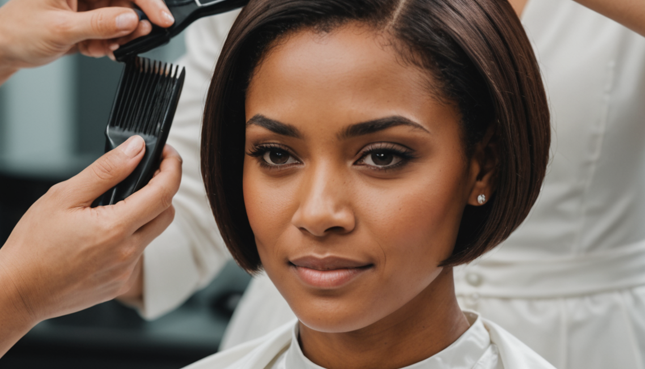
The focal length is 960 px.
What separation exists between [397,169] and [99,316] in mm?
1762

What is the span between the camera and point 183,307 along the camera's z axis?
2.83 meters

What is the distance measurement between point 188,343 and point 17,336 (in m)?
1.46

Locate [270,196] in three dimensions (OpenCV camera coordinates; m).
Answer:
(-0.06, 0.01, 1.12)

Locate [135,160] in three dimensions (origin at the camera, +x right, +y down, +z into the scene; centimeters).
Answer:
(-22, -3, 110)

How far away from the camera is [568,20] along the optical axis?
4.74 feet

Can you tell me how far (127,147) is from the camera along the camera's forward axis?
1.10 metres

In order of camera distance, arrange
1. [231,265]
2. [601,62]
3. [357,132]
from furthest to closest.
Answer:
[231,265] → [601,62] → [357,132]

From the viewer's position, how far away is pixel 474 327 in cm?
123

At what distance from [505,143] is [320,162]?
22 centimetres

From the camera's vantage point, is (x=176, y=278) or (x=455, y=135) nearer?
(x=455, y=135)

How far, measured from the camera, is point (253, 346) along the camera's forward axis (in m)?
1.40

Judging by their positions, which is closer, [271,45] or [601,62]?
[271,45]

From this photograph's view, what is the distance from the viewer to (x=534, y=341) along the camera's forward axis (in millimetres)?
1448

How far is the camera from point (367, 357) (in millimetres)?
1202

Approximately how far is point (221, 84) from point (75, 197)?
23 centimetres

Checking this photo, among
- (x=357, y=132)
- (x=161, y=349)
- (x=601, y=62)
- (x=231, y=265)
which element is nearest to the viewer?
(x=357, y=132)

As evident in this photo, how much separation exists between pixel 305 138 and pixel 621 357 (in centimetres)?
67

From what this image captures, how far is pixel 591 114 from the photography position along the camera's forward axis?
1.42m

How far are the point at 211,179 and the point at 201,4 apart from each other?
218 mm

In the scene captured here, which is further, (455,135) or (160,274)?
(160,274)

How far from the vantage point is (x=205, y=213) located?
1.52 m

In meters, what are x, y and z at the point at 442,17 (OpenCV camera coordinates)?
(0.13, -0.19, 1.08)
